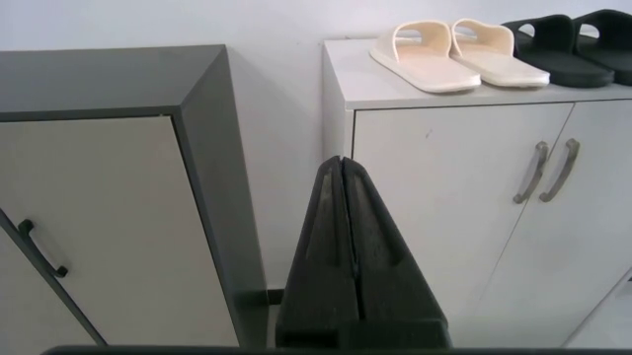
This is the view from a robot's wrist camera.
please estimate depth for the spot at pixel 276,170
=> approx. 68.6 cm
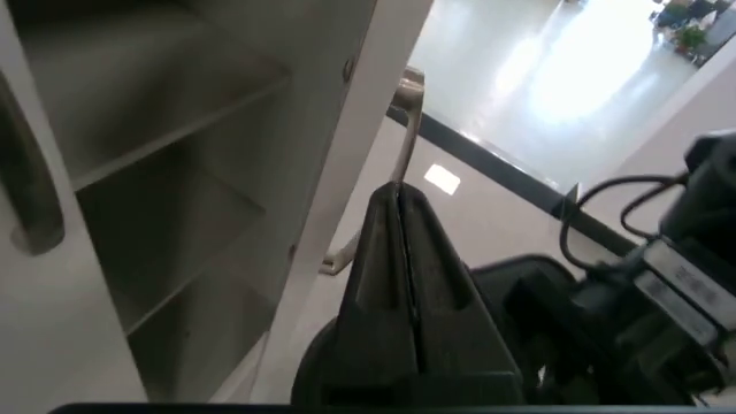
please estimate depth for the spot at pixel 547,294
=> approx. 23.3 cm
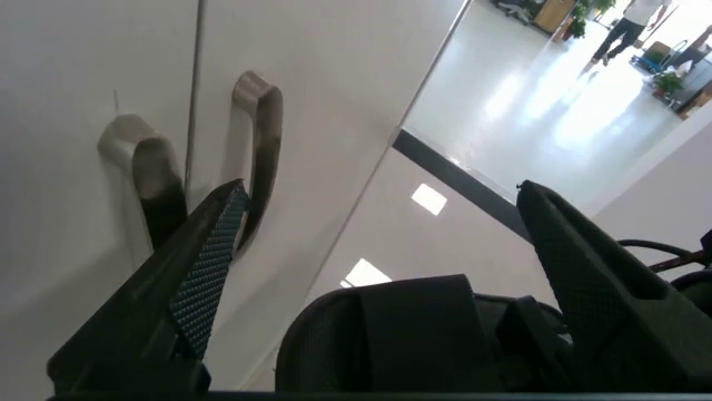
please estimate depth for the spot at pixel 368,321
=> approx. 22.1 cm
